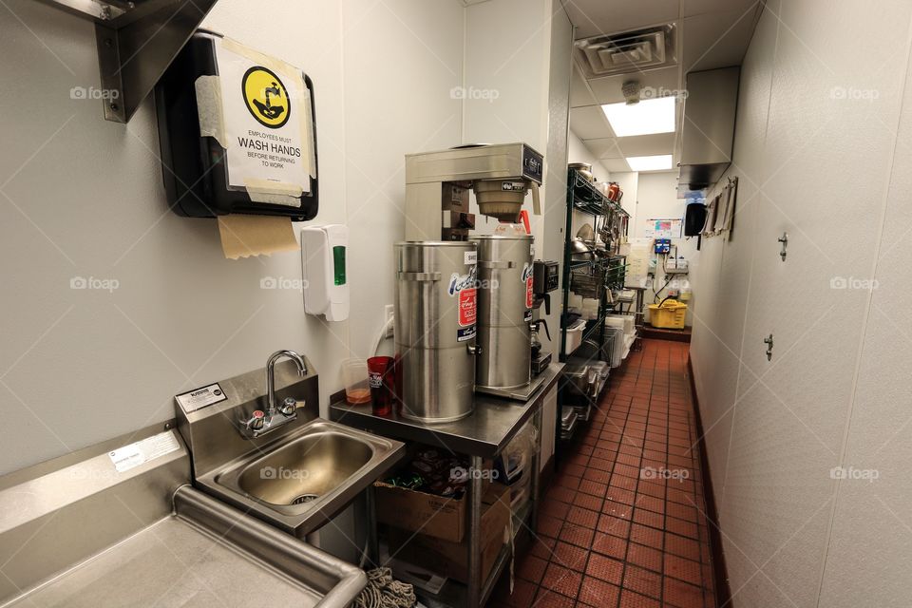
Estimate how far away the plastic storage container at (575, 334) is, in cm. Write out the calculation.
Endpoints: (578, 318), (569, 354)
True size ≈ 25.9 cm
Size in pixels = √((578 − 569)² + (354 − 318)²) = 37 px
Focal length ≈ 410 px
Distance from the camera = focal length × true size ÷ size in pixels = 410 × 25.9 ÷ 37 = 287.0 cm
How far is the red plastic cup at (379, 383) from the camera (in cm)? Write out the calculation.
Endpoints: (381, 356), (381, 417)
True size ≈ 22.0 cm
Size in pixels = 417 − 356 = 61 px
Distance from the camera = focal length × true size ÷ size in pixels = 410 × 22.0 ÷ 61 = 147.9 cm
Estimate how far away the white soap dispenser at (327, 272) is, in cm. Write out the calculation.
Endpoints: (324, 225), (328, 321)
True size ≈ 31.8 cm
Size in pixels = √((328 − 324)² + (321 − 225)²) = 96 px
Distance from the camera = focal length × true size ÷ size in pixels = 410 × 31.8 ÷ 96 = 135.8 cm
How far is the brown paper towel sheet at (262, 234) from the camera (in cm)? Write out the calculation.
Endpoints: (219, 238), (293, 229)
True size ≈ 20.2 cm
Size in pixels = √((293 − 219)² + (238 − 229)²) = 75 px
Distance from the camera = focal length × true size ÷ size in pixels = 410 × 20.2 ÷ 75 = 110.4 cm
